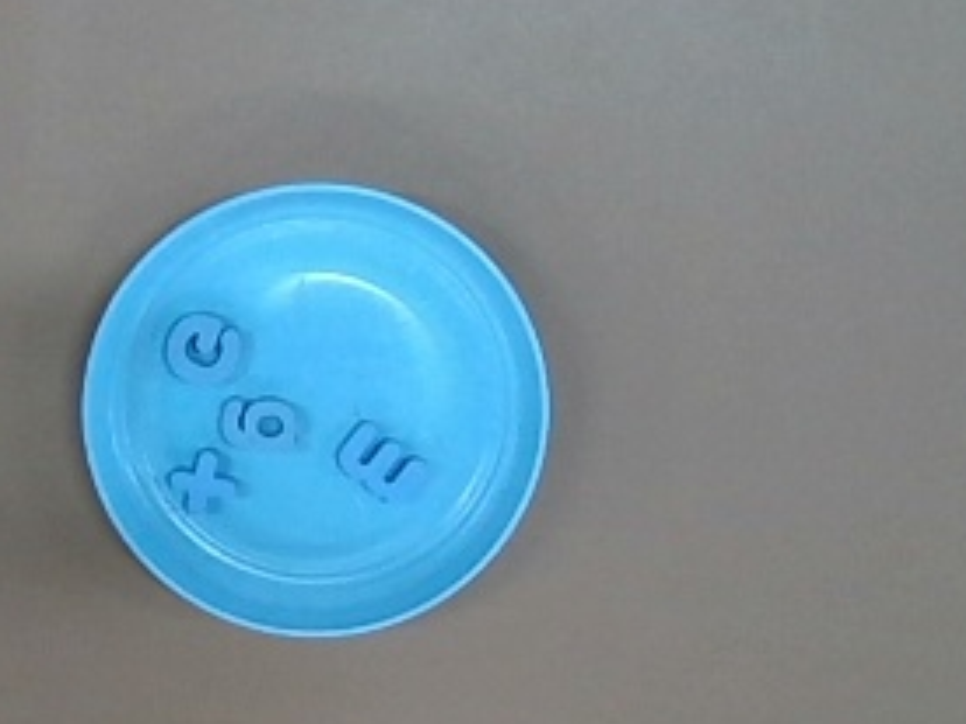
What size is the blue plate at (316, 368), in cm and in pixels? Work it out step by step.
Physical size ≈ 19.7 cm
Edge pixels: (85, 410), (547, 410)
Size in pixels = 547 - 85 = 462 px
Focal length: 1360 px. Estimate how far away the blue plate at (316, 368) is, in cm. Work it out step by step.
Depth = focal length · physical size / size in pixels = 1360 · 19.7 / 462 = 58.0 cm
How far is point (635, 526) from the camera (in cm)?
61.1
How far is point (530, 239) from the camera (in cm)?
58.3
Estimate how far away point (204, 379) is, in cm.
59.3
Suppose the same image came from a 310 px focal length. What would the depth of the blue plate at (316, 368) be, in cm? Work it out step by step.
Depth = focal length · physical size / size in pixels = 310 · 19.7 / 462 = 13.2 cm
